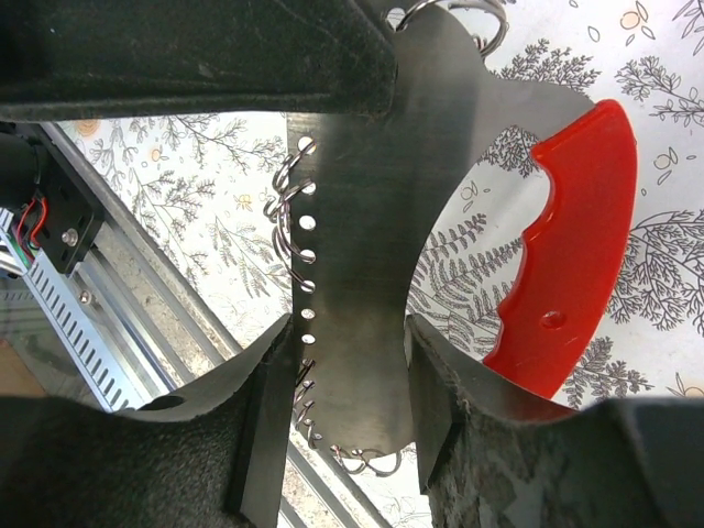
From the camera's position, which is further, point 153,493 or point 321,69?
point 321,69

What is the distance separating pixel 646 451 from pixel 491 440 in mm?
25

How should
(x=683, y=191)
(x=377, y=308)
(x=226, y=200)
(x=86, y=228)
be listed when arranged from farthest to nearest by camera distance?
1. (x=86, y=228)
2. (x=226, y=200)
3. (x=683, y=191)
4. (x=377, y=308)

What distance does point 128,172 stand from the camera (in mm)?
334

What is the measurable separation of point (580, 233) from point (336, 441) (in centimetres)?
10.4

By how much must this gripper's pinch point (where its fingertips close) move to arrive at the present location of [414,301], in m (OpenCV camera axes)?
(0.031, -0.001, 0.078)

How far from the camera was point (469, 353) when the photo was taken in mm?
214

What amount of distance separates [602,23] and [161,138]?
0.936 feet

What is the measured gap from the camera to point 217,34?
74mm

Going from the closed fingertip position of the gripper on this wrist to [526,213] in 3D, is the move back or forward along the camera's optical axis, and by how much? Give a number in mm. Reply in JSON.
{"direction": "forward", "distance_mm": 54}

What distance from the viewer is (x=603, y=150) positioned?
0.319ft

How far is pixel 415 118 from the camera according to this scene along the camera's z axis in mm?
102

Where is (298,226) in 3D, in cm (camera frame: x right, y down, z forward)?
(-1.6, -1.2, 11.9)

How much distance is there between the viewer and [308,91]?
8.2cm

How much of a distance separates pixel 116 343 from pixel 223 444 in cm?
32.1

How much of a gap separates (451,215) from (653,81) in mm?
102

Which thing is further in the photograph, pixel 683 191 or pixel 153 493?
pixel 683 191

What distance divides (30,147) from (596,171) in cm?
42.5

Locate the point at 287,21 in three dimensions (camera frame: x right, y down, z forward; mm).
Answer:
(-12, -43, 75)

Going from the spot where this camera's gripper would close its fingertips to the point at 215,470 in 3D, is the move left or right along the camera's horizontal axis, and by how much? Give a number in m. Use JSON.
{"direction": "left", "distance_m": 0.019}

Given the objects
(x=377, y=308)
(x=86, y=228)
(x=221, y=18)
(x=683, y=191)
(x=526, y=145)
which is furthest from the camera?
(x=86, y=228)

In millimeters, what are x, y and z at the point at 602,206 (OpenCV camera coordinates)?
(60, -15, 104)

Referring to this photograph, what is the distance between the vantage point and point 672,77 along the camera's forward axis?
0.586 feet

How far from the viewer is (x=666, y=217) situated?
179 mm

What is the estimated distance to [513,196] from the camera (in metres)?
0.206

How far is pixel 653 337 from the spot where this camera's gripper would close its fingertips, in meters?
0.130

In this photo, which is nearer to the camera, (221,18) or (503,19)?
(221,18)
